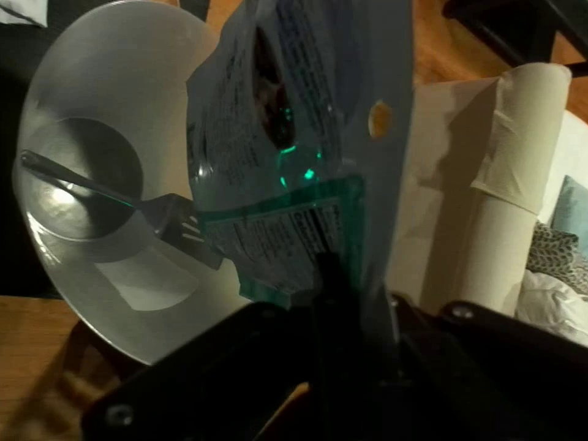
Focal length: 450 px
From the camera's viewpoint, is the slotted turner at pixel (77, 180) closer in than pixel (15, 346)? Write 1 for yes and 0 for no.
1
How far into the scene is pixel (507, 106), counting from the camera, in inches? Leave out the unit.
51
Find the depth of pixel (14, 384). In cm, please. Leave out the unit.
120
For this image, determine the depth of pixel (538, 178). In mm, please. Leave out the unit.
1297
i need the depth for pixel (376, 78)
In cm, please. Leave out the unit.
11
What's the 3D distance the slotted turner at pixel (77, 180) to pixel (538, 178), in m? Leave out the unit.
1.21
